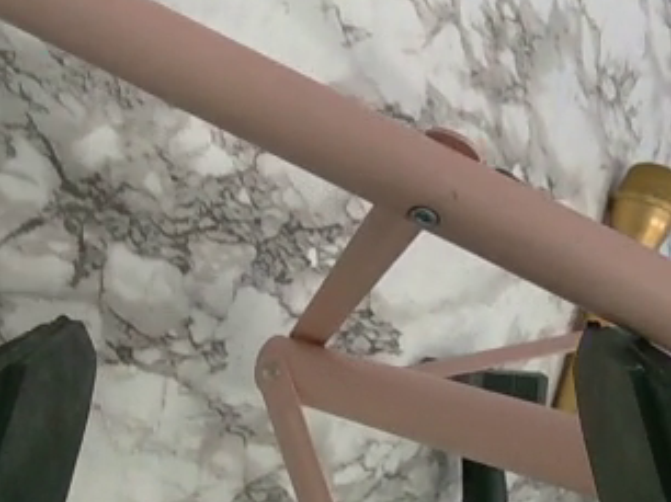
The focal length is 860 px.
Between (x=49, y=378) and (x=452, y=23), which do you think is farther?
(x=452, y=23)

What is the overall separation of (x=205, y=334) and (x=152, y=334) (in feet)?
0.080

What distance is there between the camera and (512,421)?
0.707 feet

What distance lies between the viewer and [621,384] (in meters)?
0.127

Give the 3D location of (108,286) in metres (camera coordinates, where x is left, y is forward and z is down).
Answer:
(0.066, 0.253, 0.010)

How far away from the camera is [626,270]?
122 mm

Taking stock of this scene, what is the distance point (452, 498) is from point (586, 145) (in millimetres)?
248

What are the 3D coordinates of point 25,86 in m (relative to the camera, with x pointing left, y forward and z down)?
(0.078, 0.219, -0.041)

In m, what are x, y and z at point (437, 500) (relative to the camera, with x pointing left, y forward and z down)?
(-0.055, 0.463, 0.135)

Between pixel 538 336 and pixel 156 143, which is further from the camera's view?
pixel 538 336

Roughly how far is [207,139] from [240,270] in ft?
0.162

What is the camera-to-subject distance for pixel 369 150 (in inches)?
4.97

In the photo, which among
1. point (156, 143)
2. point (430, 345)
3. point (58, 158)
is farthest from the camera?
point (430, 345)

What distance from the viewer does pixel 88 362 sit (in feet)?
0.505

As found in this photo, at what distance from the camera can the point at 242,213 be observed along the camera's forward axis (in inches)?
11.59

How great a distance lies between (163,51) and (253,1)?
0.163 meters

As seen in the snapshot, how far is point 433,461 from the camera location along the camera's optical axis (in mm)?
452

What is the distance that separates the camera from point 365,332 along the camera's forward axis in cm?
37.3

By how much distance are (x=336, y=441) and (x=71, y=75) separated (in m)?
0.203

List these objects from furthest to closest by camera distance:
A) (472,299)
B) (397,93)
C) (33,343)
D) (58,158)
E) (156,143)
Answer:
(472,299) → (397,93) → (156,143) → (58,158) → (33,343)

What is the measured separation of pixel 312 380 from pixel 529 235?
0.123 m

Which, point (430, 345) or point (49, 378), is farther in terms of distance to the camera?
point (430, 345)

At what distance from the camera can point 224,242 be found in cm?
29.0
